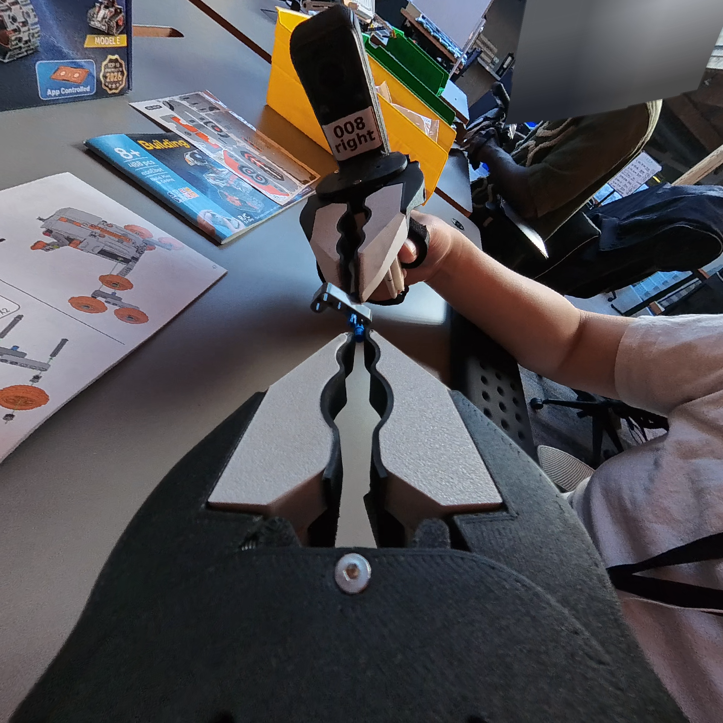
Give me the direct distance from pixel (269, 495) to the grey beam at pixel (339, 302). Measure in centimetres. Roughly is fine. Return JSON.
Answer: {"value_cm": 10}
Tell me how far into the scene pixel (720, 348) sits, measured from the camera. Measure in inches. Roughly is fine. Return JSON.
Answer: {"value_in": 11}
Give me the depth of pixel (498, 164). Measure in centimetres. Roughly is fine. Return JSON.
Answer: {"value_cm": 91}
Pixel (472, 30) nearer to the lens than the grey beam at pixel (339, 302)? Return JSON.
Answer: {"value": false}
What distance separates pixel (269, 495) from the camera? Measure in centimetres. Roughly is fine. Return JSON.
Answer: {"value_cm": 7}
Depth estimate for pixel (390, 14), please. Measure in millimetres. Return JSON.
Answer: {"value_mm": 2837}
